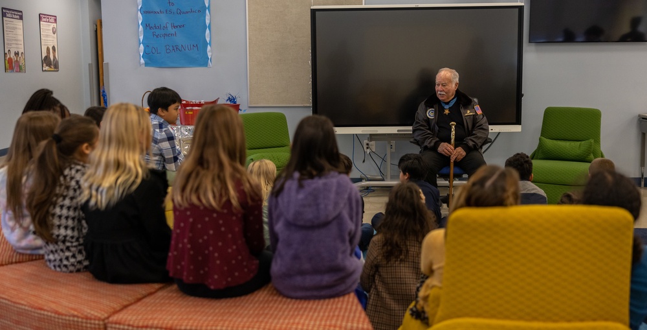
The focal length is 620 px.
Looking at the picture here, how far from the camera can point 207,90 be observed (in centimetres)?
586

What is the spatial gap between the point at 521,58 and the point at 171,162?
310 centimetres

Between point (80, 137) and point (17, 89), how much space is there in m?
4.61

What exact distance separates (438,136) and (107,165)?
3120 mm

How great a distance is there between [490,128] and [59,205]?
3.85 m

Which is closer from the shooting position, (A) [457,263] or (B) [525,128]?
(A) [457,263]

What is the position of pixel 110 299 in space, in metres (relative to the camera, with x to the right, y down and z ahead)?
(-0.73, 0.46, 2.12)

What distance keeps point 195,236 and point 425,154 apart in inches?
116

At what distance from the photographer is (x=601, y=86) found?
560 cm

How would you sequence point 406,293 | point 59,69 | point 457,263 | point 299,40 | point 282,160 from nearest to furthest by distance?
1. point 457,263
2. point 406,293
3. point 282,160
4. point 299,40
5. point 59,69

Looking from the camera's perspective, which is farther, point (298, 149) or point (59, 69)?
point (59, 69)

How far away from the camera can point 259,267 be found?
222 centimetres

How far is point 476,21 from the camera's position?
522cm

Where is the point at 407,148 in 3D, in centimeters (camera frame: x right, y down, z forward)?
(80, -16, 592)

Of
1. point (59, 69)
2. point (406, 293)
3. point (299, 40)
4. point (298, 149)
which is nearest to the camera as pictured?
point (298, 149)

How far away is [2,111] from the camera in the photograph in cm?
610

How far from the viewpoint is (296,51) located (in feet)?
18.6

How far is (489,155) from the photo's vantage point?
19.0 ft

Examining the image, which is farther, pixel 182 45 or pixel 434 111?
pixel 182 45

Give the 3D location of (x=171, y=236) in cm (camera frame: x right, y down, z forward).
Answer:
(-54, 26, 221)

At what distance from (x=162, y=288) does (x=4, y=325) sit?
57cm

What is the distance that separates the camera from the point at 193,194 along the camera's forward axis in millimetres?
1990

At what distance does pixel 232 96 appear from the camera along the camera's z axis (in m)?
5.82
